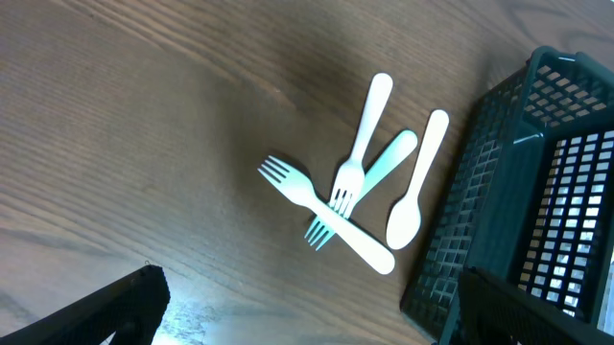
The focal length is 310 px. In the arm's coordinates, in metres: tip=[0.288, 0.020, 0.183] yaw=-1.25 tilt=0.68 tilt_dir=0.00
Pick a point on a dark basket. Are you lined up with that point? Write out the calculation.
Dark basket: pixel (521, 224)
Where the gripper would land if lowered vertically: (254, 247)
Error right in the picture: about 0.288 m
Error up in the picture: about 0.022 m
Picture right, in the arm's axes = (cos(yaw), sin(yaw)) = (cos(-1.25), sin(-1.25)) = (0.315, -0.949)
Picture up, in the arm's axes = (-sin(yaw), cos(yaw)) = (0.949, 0.315)
Move = error right * picture right + error up * picture up = 0.288 * (0.315, -0.949) + 0.022 * (0.949, 0.315) = (0.112, -0.266) m
Goal = tip + move = (0.288, 0.020) + (0.112, -0.266) = (0.400, -0.246) m
Distance to move = sqrt(0.112^2 + (-0.266)^2) = 0.289 m
Lined up (within 0.02 m)? 0.289 >= 0.02, so no
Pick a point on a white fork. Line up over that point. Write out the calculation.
White fork: pixel (350, 173)
Where the gripper would land if lowered vertically: (254, 247)
Error right in the picture: about 0.086 m
Error up in the picture: about 0.068 m
Picture right, in the arm's axes = (cos(yaw), sin(yaw)) = (cos(-1.25), sin(-1.25)) = (0.315, -0.949)
Picture up, in the arm's axes = (-sin(yaw), cos(yaw)) = (0.949, 0.315)
Move = error right * picture right + error up * picture up = 0.086 * (0.315, -0.949) + 0.068 * (0.949, 0.315) = (0.092, -0.060) m
Goal = tip + move = (0.288, 0.020) + (0.092, -0.060) = (0.380, -0.040) m
Distance to move = sqrt(0.092^2 + (-0.060)^2) = 0.110 m
Lined up before the move (within 0.02 m)? 0.110 >= 0.02, so no
